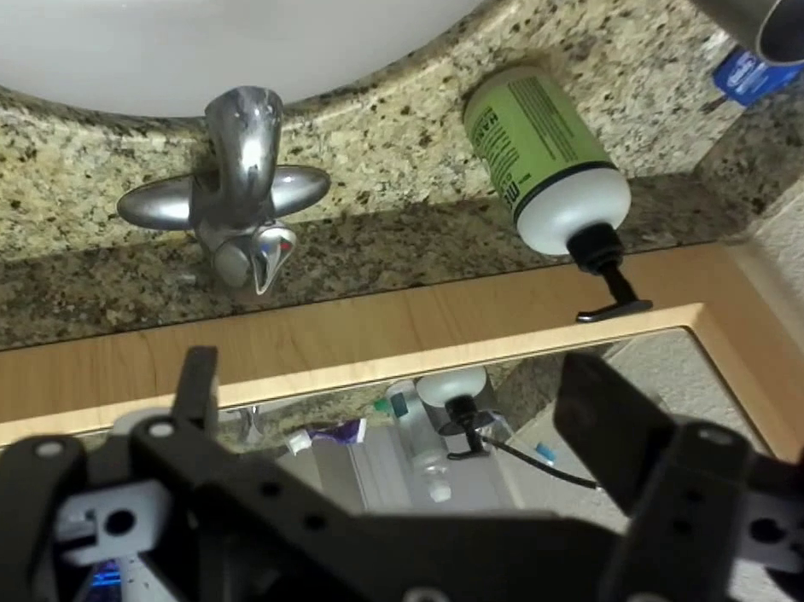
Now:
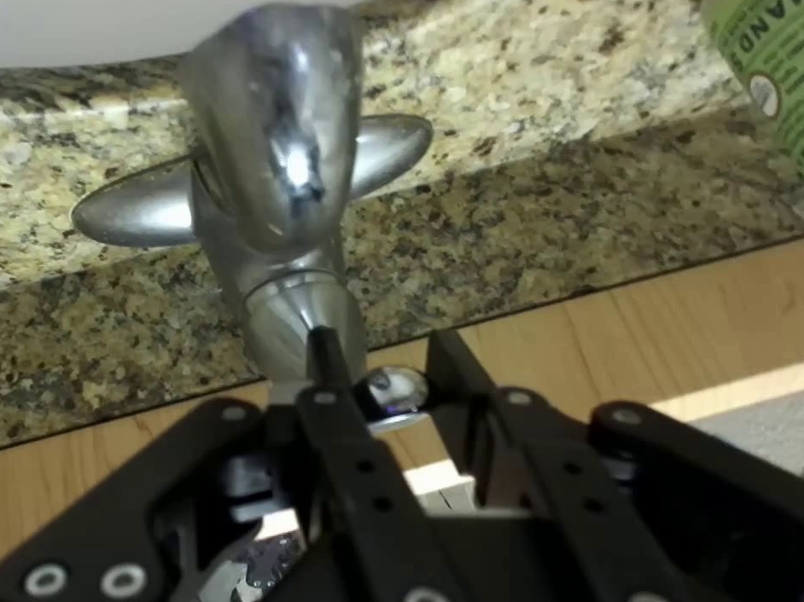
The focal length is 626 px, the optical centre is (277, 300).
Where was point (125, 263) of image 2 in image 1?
[139, 245]
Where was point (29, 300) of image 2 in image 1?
[75, 261]
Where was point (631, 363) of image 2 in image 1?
[439, 324]
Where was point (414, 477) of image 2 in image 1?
[306, 378]
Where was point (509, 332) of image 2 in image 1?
[370, 302]
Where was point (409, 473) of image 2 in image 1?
[303, 374]
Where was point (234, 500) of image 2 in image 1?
on the gripper
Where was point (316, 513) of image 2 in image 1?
on the gripper
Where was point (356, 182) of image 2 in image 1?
[284, 203]
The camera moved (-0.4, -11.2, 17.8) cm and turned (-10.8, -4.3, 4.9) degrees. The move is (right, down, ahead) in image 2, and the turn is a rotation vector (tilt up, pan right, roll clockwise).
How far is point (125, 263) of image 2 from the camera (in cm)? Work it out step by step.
Same point in image 1: (139, 245)
Lens distortion: small
Without the rotation = (139, 245) rotated by (10.8, 4.3, -4.9) degrees = (175, 135)
Parallax in y = 135 - 263 = -128 px
Pixels from centre = 135 - 300 = -165 px
Depth = (focal length * move down - pixels from centre * move ahead) / parallax = (626 * (-11.2) - (-165) * 17.8) / (-128) = (-7011.2 - (-2937)) / (-128) = -4074.2 / (-128) = 31.8 cm
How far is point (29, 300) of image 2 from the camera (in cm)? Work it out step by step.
Same point in image 1: (75, 261)
Lens distortion: small
Without the rotation = (75, 261) rotated by (10.8, 4.3, -4.9) degrees = (113, 158)
Parallax in y = 158 - 300 = -142 px
Pixels from centre = 158 - 300 = -142 px
Depth = (focal length * move down - pixels from centre * move ahead) / parallax = (626 * (-11.2) - (-142) * 17.8) / (-142) = (-7011.2 - (-2527.6)) / (-142) = -4483.6 / (-142) = 31.6 cm
